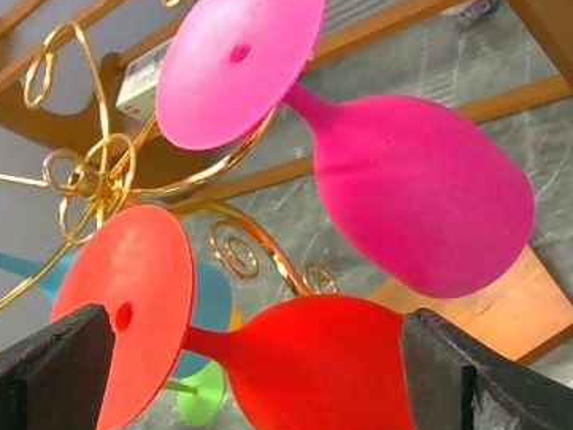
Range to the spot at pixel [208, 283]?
Around 408 millimetres.
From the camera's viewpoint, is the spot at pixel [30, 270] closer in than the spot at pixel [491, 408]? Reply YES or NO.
NO.
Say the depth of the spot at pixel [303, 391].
Around 240 millimetres.
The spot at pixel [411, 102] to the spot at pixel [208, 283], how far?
Around 200 millimetres.
